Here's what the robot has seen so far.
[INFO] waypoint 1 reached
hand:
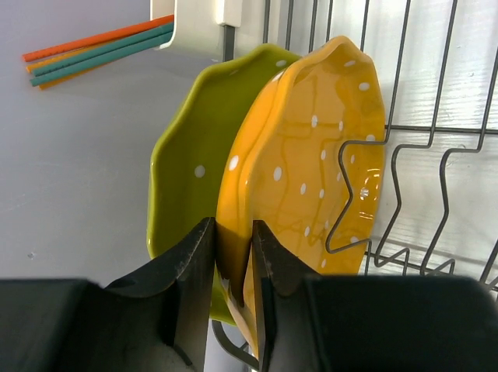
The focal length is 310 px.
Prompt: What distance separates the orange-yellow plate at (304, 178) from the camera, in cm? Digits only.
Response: 20

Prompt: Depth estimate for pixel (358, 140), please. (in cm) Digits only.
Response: 24

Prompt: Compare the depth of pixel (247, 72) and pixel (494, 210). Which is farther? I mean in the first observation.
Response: pixel (494, 210)

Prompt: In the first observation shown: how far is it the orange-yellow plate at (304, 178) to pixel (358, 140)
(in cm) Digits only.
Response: 7

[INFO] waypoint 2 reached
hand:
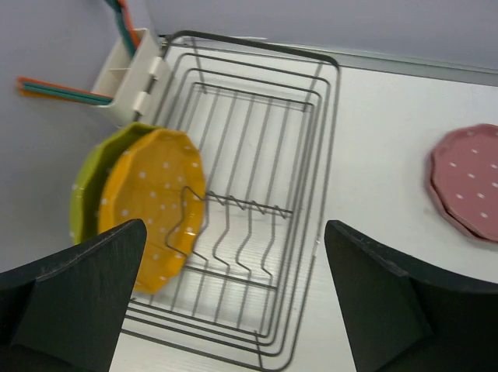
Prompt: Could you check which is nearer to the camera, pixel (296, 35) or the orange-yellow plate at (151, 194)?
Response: orange-yellow plate at (151, 194)

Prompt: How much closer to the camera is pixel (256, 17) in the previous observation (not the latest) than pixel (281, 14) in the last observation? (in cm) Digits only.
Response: 31

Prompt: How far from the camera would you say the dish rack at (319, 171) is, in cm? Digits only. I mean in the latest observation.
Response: 49

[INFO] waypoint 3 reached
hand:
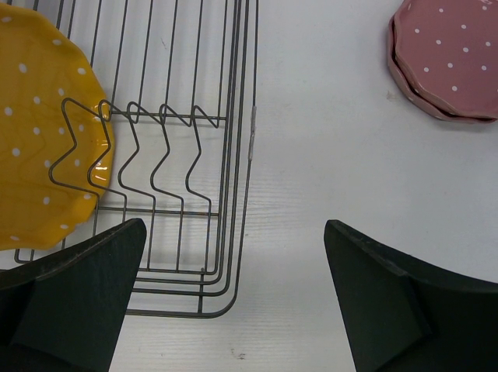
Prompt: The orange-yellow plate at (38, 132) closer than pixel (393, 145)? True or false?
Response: True.

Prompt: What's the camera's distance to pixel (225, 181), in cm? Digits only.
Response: 35

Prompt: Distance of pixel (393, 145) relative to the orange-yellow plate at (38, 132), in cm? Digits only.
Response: 38

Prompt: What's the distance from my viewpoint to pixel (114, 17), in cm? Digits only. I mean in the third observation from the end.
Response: 23

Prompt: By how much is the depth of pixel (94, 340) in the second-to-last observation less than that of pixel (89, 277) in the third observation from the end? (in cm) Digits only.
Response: 14

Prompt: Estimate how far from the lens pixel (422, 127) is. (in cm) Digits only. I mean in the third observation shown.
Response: 37

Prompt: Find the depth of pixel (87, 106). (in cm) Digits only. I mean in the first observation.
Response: 22

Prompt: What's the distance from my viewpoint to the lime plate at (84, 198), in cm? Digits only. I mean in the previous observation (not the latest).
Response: 28

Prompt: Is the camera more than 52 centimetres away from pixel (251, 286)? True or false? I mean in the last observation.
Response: False.

